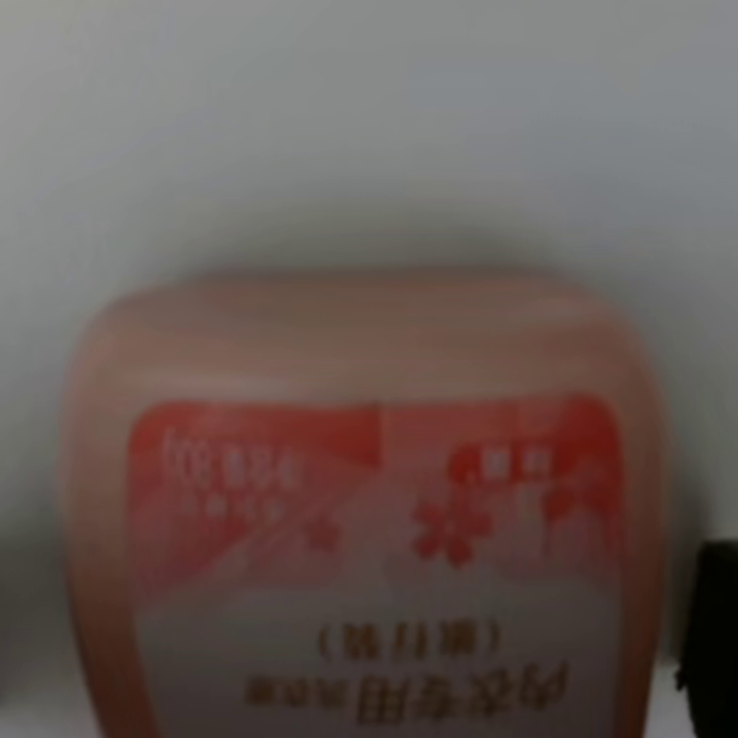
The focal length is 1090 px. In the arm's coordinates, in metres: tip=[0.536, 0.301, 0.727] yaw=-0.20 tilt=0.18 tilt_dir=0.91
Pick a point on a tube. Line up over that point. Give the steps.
Tube: pixel (364, 507)
Going straight down, the gripper lands at: (330, 585)
Error right in the image ~ 0.000 m
Error up in the image ~ 0.022 m
Image right, in the arm's axes = (cos(yaw), sin(yaw)) = (cos(-0.20), sin(-0.20)) = (0.980, -0.199)
Image up, in the arm's axes = (-sin(yaw), cos(yaw)) = (0.199, 0.980)
Move = error right * image right + error up * image up = 0.000 * (0.980, -0.199) + 0.022 * (0.199, 0.980) = (0.004, 0.022) m
Goal = tip + move = (0.536, 0.301) + (0.004, 0.022) = (0.540, 0.323) m
Length of the move = sqrt(0.004**2 + 0.022**2) = 0.022 m
Lined up already (within 0.02 m)? 0.022 >= 0.02, so no
